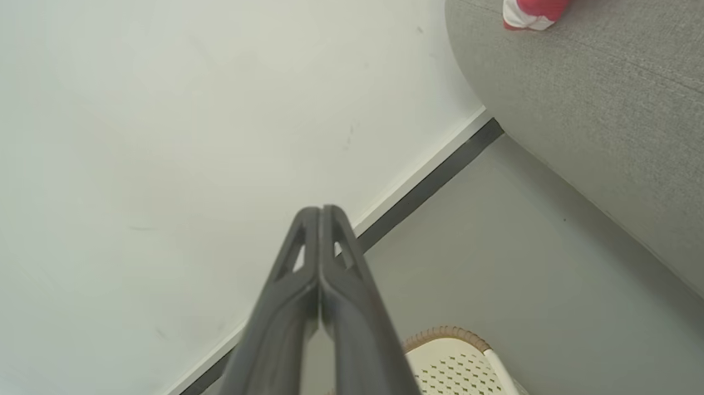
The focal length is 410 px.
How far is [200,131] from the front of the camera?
612mm

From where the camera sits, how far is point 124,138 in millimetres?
593

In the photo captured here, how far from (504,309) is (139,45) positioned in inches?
23.90

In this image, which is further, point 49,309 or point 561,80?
point 49,309

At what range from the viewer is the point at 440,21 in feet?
1.961

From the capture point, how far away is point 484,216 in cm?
66.2

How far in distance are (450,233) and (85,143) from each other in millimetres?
589

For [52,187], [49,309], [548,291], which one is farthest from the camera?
[49,309]

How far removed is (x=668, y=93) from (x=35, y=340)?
1015mm

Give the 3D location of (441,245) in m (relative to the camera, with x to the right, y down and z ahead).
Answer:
(0.149, 0.078, 0.693)

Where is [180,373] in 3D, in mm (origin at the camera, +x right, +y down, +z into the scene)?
(-376, 388, 900)

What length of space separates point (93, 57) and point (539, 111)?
21.72 inches

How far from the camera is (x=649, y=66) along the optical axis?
0.231 meters

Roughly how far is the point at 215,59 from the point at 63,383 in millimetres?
776

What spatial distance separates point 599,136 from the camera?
0.936 ft

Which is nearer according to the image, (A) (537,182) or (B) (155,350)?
(A) (537,182)

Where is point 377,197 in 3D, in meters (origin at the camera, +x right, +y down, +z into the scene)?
(0.047, -0.002, 0.753)

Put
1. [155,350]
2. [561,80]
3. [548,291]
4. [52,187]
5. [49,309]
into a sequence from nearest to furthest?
[561,80] < [548,291] < [52,187] < [49,309] < [155,350]

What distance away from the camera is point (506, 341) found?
537 mm

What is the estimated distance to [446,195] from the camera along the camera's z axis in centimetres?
74.7

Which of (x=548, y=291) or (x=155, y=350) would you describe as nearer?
(x=548, y=291)

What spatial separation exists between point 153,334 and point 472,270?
2.075 feet

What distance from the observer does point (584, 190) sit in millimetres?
411
